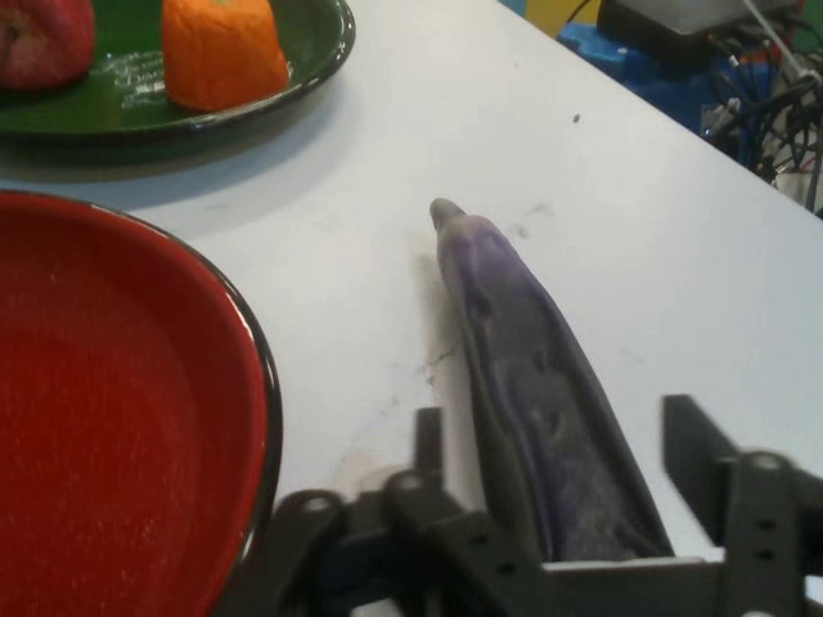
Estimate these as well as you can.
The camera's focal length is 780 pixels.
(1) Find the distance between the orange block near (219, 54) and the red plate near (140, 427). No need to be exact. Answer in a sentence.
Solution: The distance is about 20 cm.
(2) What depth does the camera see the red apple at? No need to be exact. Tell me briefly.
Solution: Roughly 38 cm from the viewpoint.
